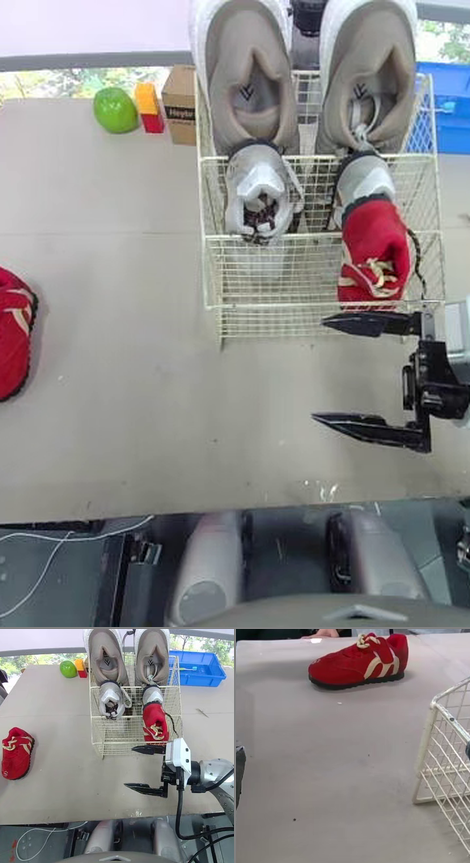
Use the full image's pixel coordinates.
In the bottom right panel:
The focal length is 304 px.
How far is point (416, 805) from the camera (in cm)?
26.2
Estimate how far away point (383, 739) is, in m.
0.338
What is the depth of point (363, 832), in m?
0.240
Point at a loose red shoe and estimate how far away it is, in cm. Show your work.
Position in the image: (358, 660)
Opposite edges: (308, 669), (408, 652)
Size in pixels = √((408 − 308)² + (669 − 652)²) = 101 px
True size ≈ 15.5 cm
Depth = focal length × true size ÷ size in pixels = 304 × 15.5 ÷ 101 = 46.7 cm
